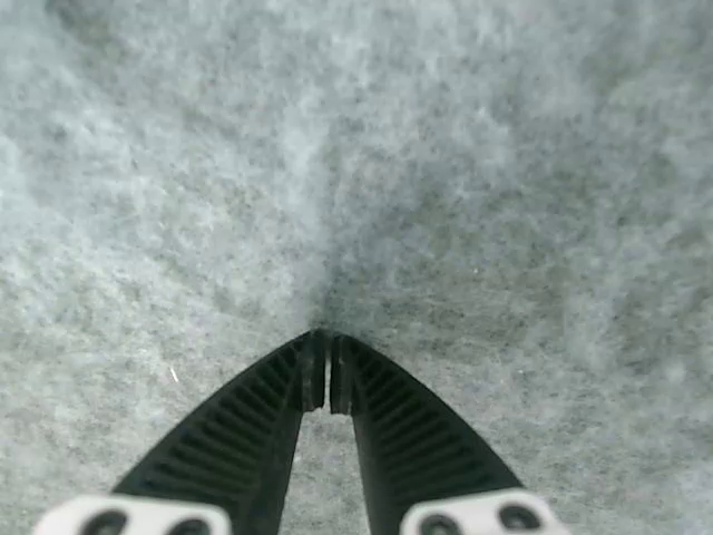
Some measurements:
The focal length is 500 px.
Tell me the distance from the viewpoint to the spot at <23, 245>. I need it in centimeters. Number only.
11.2
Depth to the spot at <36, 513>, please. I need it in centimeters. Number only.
16.4
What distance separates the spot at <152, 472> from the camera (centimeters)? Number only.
8.2
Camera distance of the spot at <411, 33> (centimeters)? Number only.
8.4
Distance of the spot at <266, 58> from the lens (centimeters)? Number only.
8.8
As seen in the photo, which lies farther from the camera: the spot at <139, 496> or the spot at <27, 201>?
spot at <27, 201>
